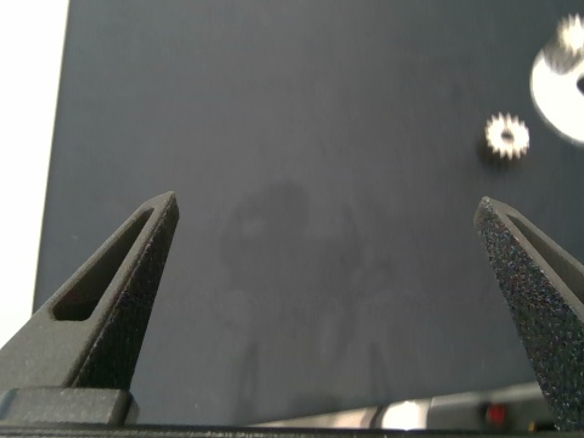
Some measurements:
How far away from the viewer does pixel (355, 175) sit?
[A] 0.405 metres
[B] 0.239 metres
[A]
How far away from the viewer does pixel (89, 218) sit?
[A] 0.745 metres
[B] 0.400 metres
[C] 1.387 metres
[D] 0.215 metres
[B]
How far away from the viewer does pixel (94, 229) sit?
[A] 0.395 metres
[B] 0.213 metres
[A]
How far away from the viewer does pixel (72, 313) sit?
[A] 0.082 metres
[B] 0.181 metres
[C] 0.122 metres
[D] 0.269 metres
[A]
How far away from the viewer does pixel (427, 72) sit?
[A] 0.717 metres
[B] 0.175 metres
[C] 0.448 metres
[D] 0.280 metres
[C]
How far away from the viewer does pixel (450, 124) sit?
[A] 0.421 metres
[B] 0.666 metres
[A]
